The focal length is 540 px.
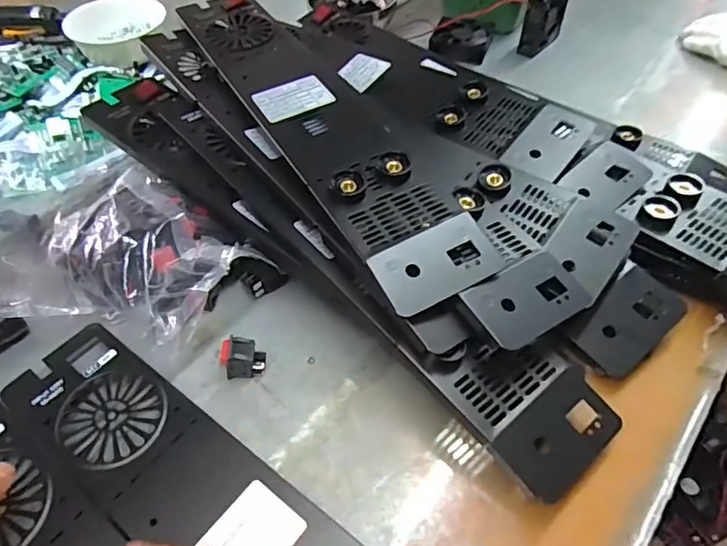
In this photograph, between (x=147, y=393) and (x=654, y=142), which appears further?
(x=654, y=142)

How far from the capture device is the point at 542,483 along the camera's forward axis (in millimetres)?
372

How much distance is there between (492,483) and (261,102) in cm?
39.5

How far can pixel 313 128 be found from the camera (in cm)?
51.6

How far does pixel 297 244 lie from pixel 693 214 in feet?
1.180

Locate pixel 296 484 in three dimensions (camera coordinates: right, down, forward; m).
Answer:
(-0.049, 0.154, 0.386)

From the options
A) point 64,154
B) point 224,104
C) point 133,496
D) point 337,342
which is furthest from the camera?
point 64,154

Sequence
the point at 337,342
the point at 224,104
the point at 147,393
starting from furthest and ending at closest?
the point at 224,104 > the point at 337,342 > the point at 147,393

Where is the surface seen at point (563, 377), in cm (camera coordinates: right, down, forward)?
(15.0, 7.9, 41.8)

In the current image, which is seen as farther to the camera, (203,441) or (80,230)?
(80,230)

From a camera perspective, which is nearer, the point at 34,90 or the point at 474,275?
the point at 474,275

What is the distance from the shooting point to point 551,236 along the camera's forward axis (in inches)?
18.55

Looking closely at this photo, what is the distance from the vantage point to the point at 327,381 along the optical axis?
0.449 m

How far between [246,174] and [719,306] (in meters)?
0.432

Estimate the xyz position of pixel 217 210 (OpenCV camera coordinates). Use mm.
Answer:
(-138, -58, 504)

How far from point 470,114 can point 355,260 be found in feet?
0.814

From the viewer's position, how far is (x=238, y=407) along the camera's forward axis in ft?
1.415

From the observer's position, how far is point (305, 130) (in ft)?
1.684

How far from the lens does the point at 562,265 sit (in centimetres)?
45.0

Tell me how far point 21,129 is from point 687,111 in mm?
820

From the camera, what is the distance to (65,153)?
618mm

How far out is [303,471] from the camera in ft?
1.294

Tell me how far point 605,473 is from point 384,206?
0.863 feet
